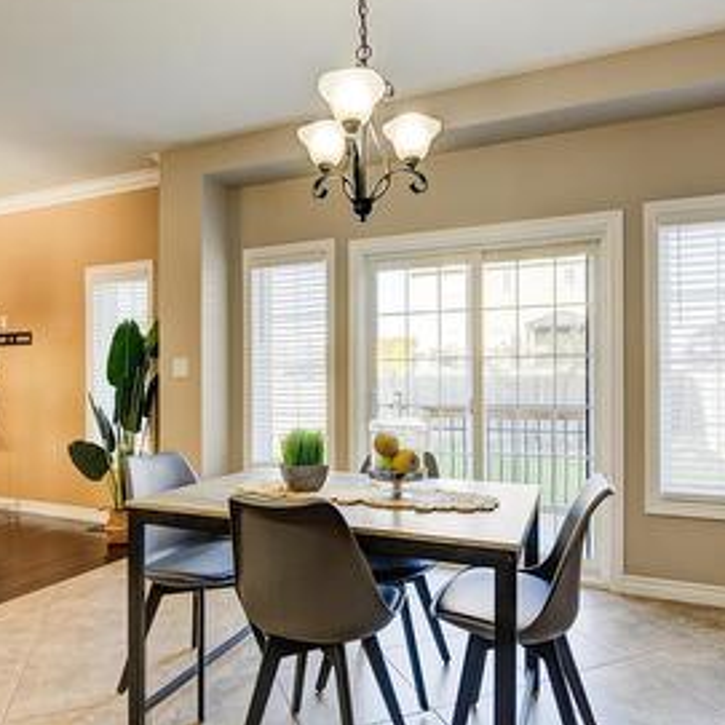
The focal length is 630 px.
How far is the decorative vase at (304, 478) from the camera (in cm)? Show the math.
Edges: (281, 476), (327, 474)
Real span: about 17.4 cm
Apparent span = sqrt((327 - 281)^2 + (476 - 474)^2) = 46 px
Distance = focal length * real span / apparent span = 630 * 17.4 / 46 = 238.3 cm
